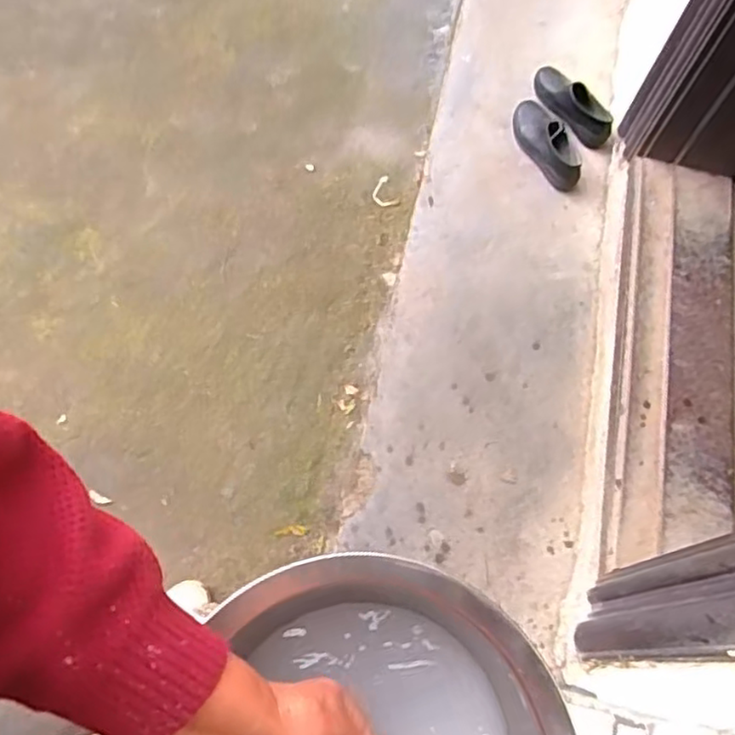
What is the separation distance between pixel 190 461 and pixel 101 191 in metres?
0.66

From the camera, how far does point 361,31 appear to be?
174.8 centimetres

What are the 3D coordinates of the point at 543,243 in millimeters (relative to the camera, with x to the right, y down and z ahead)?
(385, -271, 1458)

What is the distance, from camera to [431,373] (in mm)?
1315

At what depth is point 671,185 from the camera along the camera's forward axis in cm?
134.6

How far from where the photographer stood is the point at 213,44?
5.682 feet

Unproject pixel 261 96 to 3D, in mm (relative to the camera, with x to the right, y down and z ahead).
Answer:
(-260, -665, 1631)

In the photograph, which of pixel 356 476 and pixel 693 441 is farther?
pixel 356 476

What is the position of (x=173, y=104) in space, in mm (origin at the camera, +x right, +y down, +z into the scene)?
(-467, -633, 1597)

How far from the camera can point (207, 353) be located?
134.9cm

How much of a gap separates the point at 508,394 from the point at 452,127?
0.69 metres

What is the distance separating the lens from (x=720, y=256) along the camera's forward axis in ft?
4.19

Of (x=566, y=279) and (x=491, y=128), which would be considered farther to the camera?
(x=491, y=128)

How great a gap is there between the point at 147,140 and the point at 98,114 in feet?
0.50

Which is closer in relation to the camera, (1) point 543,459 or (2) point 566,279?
(1) point 543,459

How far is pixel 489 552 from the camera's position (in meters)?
1.19

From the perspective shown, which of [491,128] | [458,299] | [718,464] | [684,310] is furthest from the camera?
[491,128]

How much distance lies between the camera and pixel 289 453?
129.3cm

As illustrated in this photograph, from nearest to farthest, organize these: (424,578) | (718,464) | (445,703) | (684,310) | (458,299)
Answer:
(424,578)
(445,703)
(718,464)
(684,310)
(458,299)

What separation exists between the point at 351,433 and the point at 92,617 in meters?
0.99

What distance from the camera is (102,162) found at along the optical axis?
1.51 metres

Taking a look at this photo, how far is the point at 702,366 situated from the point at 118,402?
110.0cm

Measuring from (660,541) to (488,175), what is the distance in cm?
87.6
